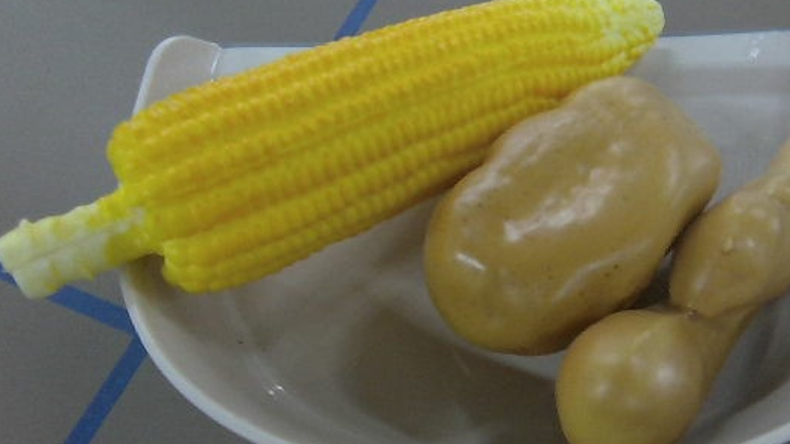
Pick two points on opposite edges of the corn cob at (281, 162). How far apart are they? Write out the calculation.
Actual size ≈ 19.9 cm
Endpoints: (2, 264), (663, 23)
Size in the image = √((663 - 2)² + (264 - 23)²) = 704 px
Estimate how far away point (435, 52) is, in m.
0.188
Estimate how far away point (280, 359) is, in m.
0.205
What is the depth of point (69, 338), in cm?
32.4
